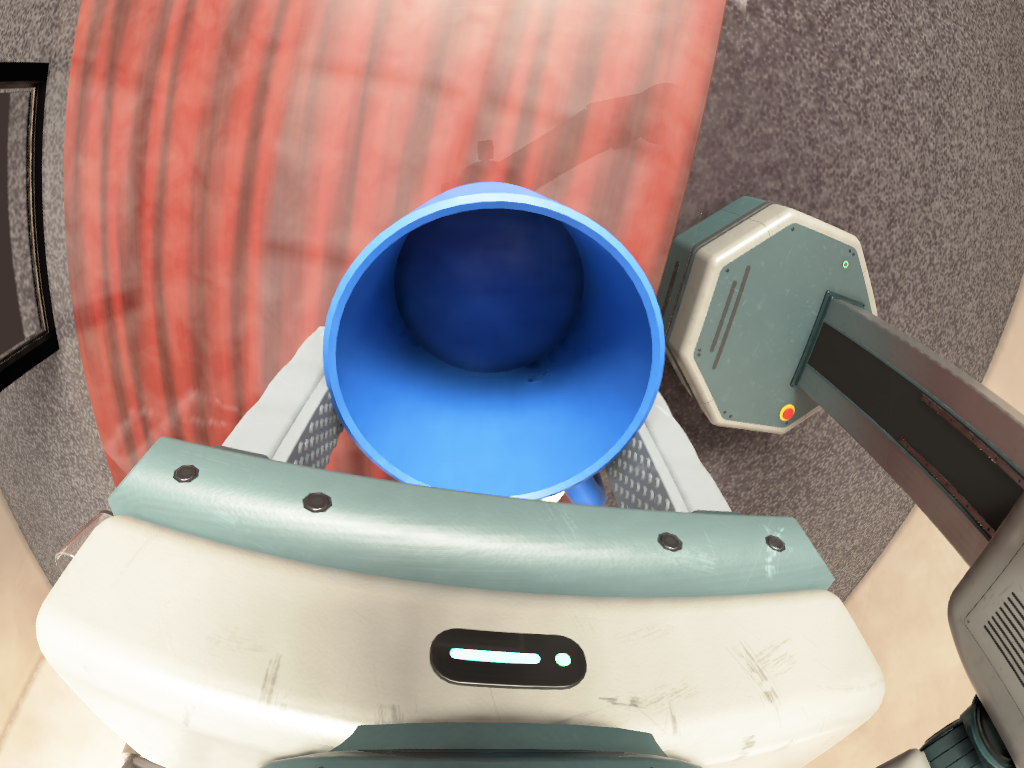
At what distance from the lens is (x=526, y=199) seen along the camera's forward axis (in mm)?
102

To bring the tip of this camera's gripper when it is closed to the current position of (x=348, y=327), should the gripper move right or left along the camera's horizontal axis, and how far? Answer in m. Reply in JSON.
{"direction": "left", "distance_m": 0.032}

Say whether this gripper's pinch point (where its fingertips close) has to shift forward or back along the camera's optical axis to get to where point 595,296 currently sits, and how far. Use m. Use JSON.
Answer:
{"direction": "back", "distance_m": 0.029}

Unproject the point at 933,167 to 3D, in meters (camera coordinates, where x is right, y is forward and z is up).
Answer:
(1.371, 1.024, 0.704)

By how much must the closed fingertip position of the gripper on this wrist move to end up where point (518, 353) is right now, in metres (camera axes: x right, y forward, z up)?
(0.015, 0.001, -0.008)

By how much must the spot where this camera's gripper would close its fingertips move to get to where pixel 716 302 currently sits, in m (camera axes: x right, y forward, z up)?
(0.447, 0.744, 0.152)

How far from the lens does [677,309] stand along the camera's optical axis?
1.052m

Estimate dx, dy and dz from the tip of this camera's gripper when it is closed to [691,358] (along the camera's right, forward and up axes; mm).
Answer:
(408, 804, 35)

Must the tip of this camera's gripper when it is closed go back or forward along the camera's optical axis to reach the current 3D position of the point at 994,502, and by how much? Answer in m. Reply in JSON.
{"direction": "forward", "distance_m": 0.253}

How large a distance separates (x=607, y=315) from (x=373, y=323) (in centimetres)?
8.0

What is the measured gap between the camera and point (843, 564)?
1.868m

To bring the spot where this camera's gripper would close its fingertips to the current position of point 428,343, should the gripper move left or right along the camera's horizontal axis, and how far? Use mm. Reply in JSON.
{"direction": "left", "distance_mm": 23}

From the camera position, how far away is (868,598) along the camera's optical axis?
1880 millimetres

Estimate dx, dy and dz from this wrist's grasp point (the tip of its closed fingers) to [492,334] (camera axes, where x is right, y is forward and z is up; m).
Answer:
(0.004, -0.004, 0.000)

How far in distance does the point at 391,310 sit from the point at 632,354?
0.097 metres

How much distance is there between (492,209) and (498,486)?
105mm

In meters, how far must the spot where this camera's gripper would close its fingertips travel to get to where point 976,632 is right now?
0.664

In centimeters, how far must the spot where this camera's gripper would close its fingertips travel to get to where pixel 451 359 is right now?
1.7

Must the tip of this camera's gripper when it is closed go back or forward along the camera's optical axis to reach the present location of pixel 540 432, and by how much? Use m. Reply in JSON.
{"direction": "back", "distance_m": 0.041}

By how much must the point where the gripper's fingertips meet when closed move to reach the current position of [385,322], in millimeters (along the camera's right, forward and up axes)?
(-35, -33, 2)
